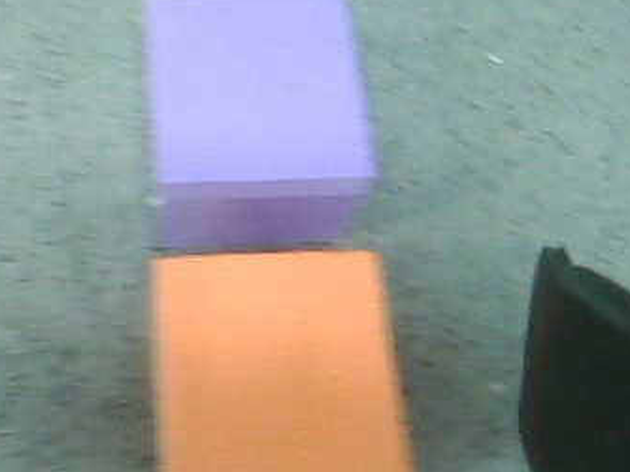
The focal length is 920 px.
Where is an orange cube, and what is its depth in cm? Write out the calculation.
Location: (278, 386)
Edge pixels: (155, 384), (396, 370)
Size in pixels = √((396 - 155)² + (384 - 370)²) = 241 px
True size ≈ 6.0 cm
Distance = focal length × true size / size in pixels = 920 × 6.0 / 241 = 22.9 cm
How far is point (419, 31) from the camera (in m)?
0.346
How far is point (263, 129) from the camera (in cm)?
25.9
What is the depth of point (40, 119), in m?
0.320
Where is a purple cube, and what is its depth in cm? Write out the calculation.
Location: (265, 157)
Edge pixels: (153, 122), (366, 110)
Size in pixels = √((366 - 153)² + (122 - 110)²) = 213 px
True size ≈ 6.1 cm
Distance = focal length × true size / size in pixels = 920 × 6.1 / 213 = 26.3 cm
